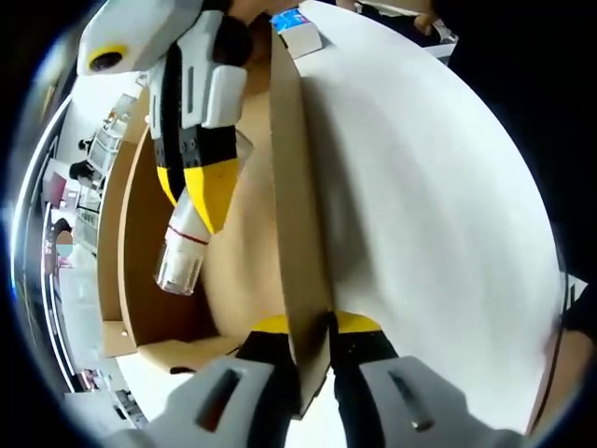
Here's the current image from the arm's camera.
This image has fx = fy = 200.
Given 6 centimetres, is the point at (180, 194) nearer the camera than that?
[A] Yes
[B] No
-> B
how far is the point at (297, 63) from the point at (328, 247) in real life
[A] 5.4 centimetres
[B] 11.8 centimetres
[C] 25.8 centimetres
-> C
Looking at this photo, is the point at (343, 190) farther from the camera than the point at (297, 63)?
[A] Yes
[B] No
-> B
